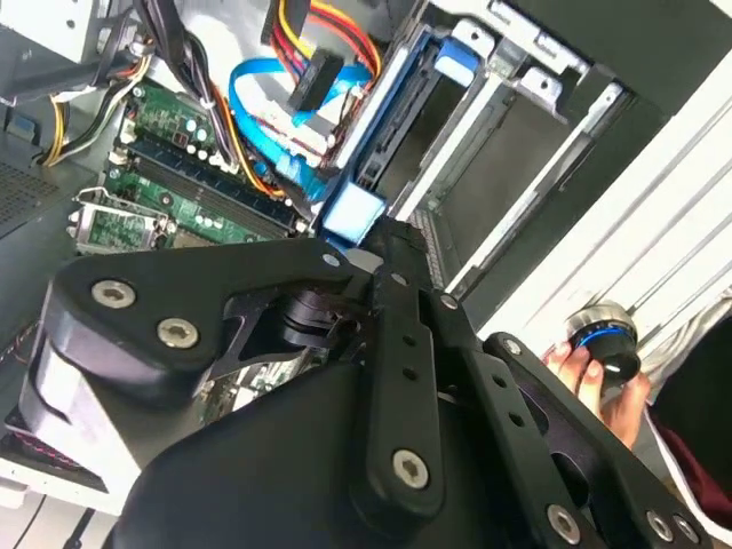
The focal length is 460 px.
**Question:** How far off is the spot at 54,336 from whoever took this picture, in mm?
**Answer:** around 66 mm

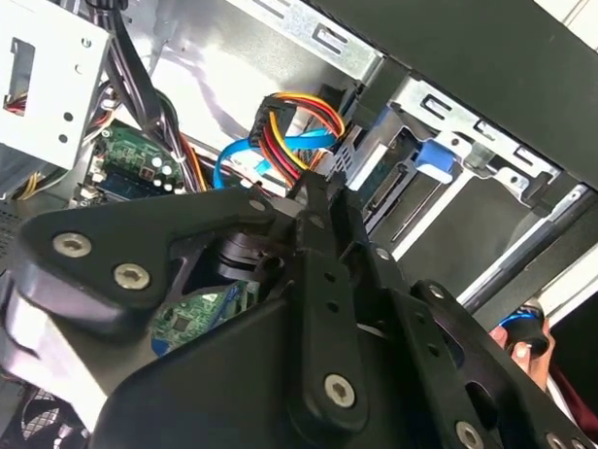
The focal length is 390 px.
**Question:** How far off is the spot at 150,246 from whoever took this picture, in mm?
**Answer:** around 77 mm

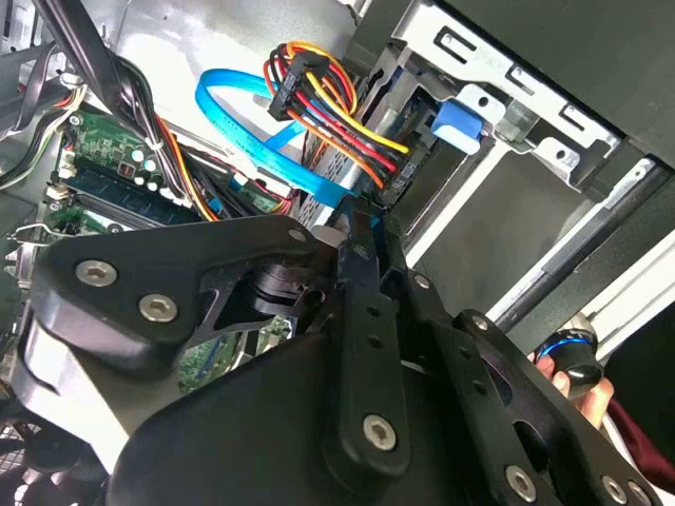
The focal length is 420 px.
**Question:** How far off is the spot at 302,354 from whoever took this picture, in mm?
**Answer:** around 80 mm

